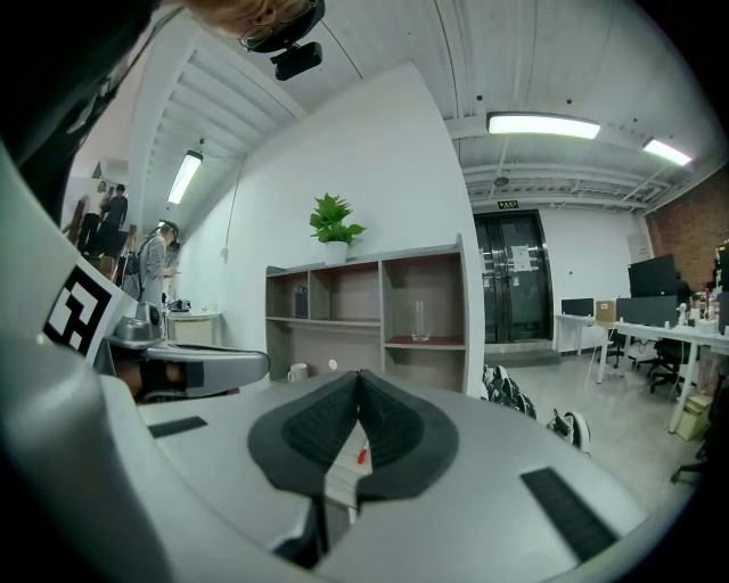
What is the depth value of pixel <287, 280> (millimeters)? Approximately 887mm.
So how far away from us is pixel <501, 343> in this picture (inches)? 99.6in, roughly.
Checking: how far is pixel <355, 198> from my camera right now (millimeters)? Around 767mm.
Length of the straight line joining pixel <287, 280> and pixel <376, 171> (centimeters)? I'd say 71.8cm.
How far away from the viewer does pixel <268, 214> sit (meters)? It's about 1.088m away.
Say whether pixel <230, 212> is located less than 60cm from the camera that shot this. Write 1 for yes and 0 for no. 0
